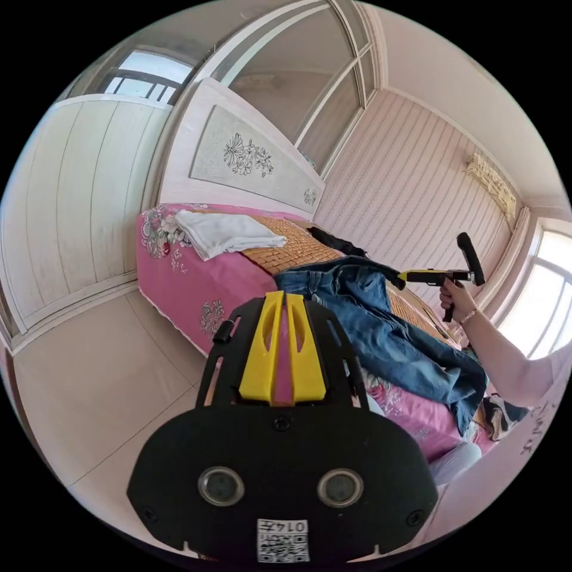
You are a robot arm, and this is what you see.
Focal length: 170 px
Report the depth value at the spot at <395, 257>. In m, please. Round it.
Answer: around 2.5 m
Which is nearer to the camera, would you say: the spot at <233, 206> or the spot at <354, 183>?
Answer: the spot at <233, 206>
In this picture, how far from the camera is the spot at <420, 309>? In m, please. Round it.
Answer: around 1.6 m
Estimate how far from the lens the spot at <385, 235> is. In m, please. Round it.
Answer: around 2.4 m
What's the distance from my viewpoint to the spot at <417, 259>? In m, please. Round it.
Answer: around 2.3 m
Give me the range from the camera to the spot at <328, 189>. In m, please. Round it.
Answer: around 2.5 m
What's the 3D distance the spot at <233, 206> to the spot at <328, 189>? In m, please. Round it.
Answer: around 2.1 m
